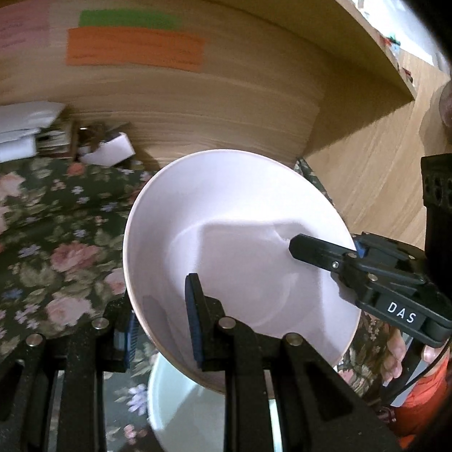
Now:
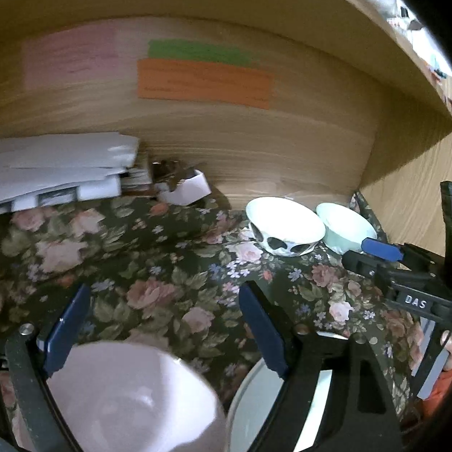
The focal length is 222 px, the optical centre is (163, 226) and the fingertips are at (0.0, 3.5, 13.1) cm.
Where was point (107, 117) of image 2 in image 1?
[37, 87]
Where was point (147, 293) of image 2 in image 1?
[70, 256]
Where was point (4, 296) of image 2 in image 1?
out of view
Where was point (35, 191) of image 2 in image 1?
out of view
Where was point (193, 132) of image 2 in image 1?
[119, 96]
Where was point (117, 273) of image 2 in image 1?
[44, 238]
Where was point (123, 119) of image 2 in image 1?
[52, 87]
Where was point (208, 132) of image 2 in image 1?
[135, 95]
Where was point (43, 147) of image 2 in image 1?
out of view
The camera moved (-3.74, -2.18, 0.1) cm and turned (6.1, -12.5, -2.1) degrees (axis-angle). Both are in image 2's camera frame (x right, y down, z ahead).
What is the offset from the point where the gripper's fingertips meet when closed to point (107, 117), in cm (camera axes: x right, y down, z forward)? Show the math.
Match in image 1: (37, 87)
Lens distortion: too large to triangulate
Depth ≈ 28.5 cm
Right of the camera ≈ -8.1 cm
Down from the camera ≈ -15.7 cm
From the fingertips = (right, down, depth) - fingertips = (-8.1, -15.7, 28.5) - (0.0, 3.5, 13.1) = (-8.1, -19.2, 15.4) cm
If I closed now, would that point be between the fingertips? no
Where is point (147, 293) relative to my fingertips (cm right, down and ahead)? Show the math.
Match in image 1: (70, 256)
Lens distortion: too large to triangulate
Depth ≈ 25.7 cm
Right of the camera ≈ -1.9 cm
Down from the camera ≈ 8.0 cm
From the fingertips = (right, down, depth) - fingertips = (-1.9, 8.0, 25.7) - (0.0, 3.5, 13.1) = (-1.9, 4.5, 12.6) cm
If I closed now, would that point be between the fingertips? no
